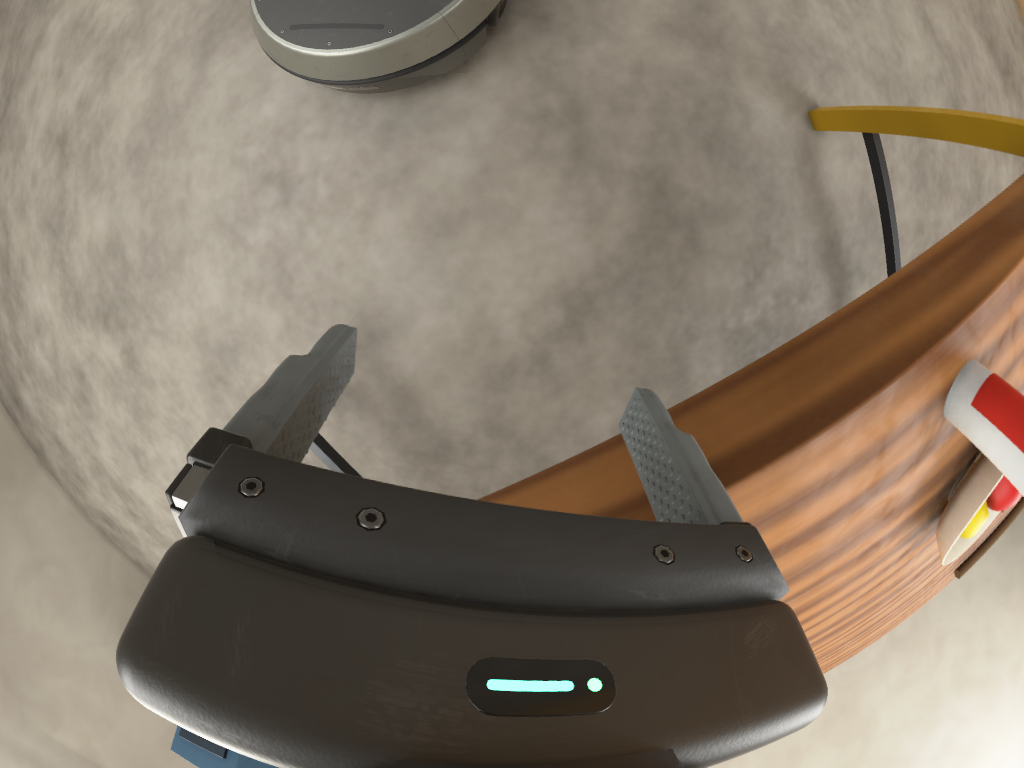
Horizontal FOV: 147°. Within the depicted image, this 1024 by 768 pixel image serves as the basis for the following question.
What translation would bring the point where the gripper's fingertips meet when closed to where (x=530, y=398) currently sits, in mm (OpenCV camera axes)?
(59, 43, 977)

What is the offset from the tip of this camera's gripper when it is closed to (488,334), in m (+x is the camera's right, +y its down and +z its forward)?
(-0.055, -0.127, 0.876)

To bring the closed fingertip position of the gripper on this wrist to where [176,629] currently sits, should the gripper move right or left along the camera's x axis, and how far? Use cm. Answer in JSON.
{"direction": "left", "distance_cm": 3.4}

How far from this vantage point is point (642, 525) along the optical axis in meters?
0.07

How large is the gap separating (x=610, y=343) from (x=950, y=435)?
2.979 feet

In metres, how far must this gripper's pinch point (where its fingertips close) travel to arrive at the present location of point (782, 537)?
0.19

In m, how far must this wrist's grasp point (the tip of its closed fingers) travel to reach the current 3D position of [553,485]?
0.09

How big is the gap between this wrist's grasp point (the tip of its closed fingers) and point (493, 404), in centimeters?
98.6

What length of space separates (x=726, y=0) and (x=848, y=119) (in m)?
0.43

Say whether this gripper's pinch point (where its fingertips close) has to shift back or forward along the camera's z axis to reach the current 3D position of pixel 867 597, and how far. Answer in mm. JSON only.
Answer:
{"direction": "forward", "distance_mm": 127}

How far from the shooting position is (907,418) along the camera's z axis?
0.14 meters

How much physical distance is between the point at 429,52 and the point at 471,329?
2.195ft

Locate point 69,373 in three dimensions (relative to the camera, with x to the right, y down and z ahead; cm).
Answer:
(-203.2, -4.8, 100.4)

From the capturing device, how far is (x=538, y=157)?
0.81 metres

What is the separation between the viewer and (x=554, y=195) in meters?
0.85

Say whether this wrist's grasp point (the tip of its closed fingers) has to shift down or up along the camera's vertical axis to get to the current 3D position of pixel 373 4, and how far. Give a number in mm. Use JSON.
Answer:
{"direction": "up", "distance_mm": 648}

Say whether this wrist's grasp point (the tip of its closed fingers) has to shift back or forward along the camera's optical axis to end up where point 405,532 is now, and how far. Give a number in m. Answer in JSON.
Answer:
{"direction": "back", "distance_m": 0.097}

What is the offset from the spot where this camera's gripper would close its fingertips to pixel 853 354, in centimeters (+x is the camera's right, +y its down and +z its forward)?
(18.8, -1.4, 0.4)

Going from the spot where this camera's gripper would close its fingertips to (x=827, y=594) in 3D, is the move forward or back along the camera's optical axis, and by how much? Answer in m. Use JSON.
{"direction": "forward", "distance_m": 0.090}

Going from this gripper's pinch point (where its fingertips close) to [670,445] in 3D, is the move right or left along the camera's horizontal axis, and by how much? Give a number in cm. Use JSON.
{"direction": "right", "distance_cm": 5.8}
